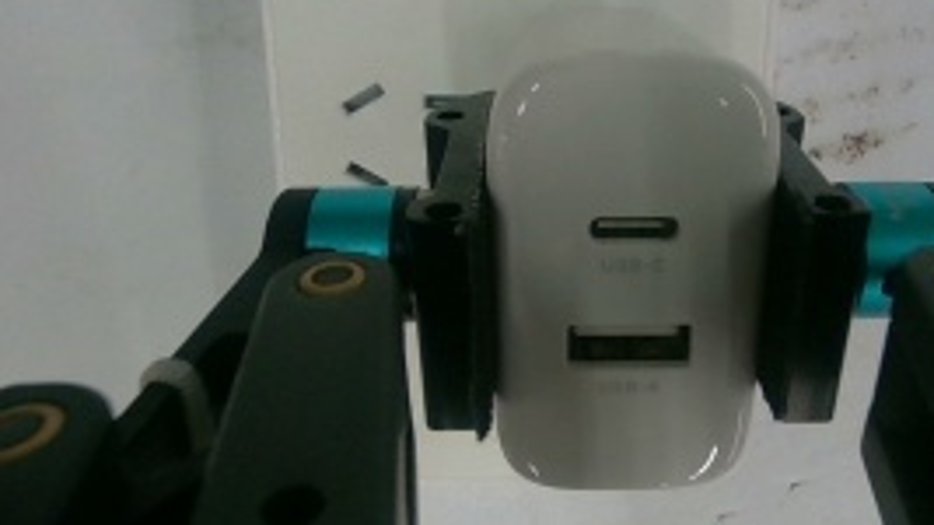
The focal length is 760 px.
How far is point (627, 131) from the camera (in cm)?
6.6
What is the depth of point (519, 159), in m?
0.066
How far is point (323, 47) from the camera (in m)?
0.128
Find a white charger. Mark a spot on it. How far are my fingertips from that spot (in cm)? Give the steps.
Where the fingertips would meet: at (605, 243), depth ~ 11.2 cm
White charger: at (631, 120), depth ~ 6.5 cm
Forward = object depth - fingertip depth = 6.5 - 11.2 = -4.7 cm
Right of the fingertips ~ -0.1 cm
Down from the fingertips ~ -1.3 cm
Total distance = sqrt(forward**2 + right**2 + down**2) = sqrt((-4.7)**2 + (-0.1)**2 + (-1.3)**2) = 4.9 cm
